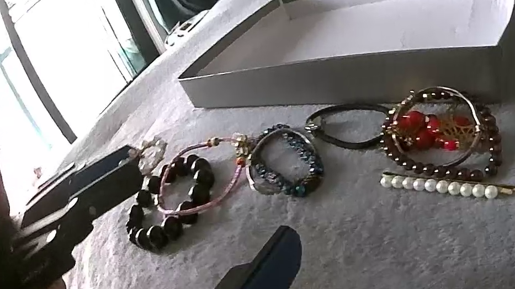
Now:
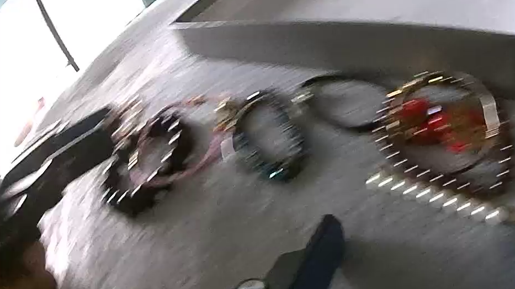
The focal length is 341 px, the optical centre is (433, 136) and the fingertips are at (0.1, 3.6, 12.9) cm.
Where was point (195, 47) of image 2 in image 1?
[200, 100]
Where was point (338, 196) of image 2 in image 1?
[356, 198]
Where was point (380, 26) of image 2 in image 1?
[370, 56]
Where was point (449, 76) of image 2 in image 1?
[435, 91]
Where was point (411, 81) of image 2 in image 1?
[403, 101]
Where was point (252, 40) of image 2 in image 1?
[256, 86]
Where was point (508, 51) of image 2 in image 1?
[483, 63]
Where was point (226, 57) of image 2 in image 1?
[232, 105]
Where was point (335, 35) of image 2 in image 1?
[333, 70]
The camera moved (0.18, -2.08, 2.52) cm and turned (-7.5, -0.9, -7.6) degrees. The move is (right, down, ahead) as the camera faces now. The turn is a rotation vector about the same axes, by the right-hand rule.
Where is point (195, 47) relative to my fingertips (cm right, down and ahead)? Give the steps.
In image 1: (200, 100)
Lens distortion: too large to triangulate
Depth ≈ 22.4 cm
Right of the camera ≈ -19.8 cm
Down from the camera ≈ -7.3 cm
From the fingertips = (right, down, depth) - fingertips = (-19.8, -7.3, 22.4) - (0.1, 3.6, 12.9) = (-19.9, -10.9, 9.5) cm
Between the fingers? no
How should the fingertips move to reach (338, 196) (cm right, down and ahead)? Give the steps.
In image 1: (356, 198)
Lens distortion: small
Without the rotation = (356, 198) rotated by (7.5, 0.9, 7.6) degrees = (358, 143)
Shift in y = 143 - 196 = -53 px
Pixels from centre = 143 - 136 = 7 px
Depth = (focal length × move down - pixels from centre × move ahead) / shift = (341 × (-2.08) - 7 × 2.52) / (-53) = (-709.28 - 17.64) / (-53) = -726.92 / (-53) = 13.7 cm
Right of the camera ≈ -4.0 cm
Down from the camera ≈ 2.5 cm
From the fingertips = (right, down, depth) - fingertips = (-4.0, 2.5, 13.7) - (0.1, 3.6, 12.9) = (-4.1, -1.1, 0.8) cm
Between the fingers? maybe
